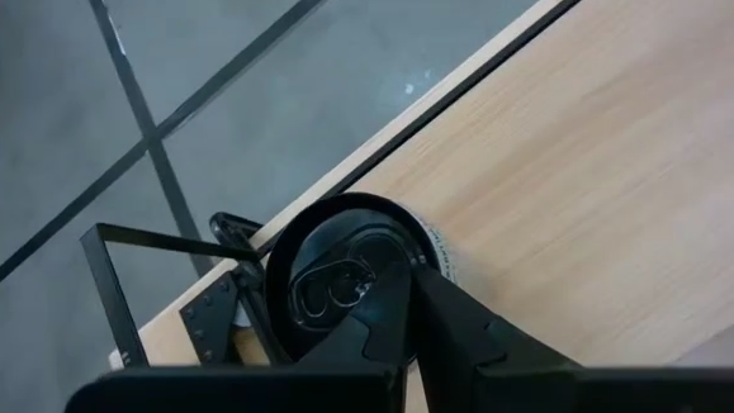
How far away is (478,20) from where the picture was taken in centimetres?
122.5

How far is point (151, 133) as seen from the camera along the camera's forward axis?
5.371 feet

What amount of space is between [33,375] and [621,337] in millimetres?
2092

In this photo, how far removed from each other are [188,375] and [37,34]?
275.5 centimetres

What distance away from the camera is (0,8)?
224.0 centimetres

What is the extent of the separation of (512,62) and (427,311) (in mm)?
235

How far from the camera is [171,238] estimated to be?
0.763 ft

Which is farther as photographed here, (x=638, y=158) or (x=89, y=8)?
(x=89, y=8)

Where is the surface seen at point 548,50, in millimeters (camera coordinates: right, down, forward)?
(117, -101, 263)

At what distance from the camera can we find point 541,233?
242 mm

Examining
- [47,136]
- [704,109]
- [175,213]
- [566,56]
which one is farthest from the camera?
[47,136]

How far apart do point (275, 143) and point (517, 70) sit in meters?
1.22

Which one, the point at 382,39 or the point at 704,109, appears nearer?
the point at 704,109

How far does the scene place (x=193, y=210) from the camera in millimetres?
1477

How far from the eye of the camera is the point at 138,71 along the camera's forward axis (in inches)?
68.53

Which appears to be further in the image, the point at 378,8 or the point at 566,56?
the point at 378,8

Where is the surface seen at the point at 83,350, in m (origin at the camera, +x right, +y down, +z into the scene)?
(-1.068, 0.541, 1.539)

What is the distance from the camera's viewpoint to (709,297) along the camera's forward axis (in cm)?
20.7

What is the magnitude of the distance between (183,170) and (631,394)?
5.468 feet

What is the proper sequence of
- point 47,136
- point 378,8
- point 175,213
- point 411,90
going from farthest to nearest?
point 47,136 → point 175,213 → point 378,8 → point 411,90

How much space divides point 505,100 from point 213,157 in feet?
4.57

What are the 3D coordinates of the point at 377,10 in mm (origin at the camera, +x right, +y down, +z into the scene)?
(33, -651, 1364)

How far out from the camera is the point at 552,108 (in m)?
0.25
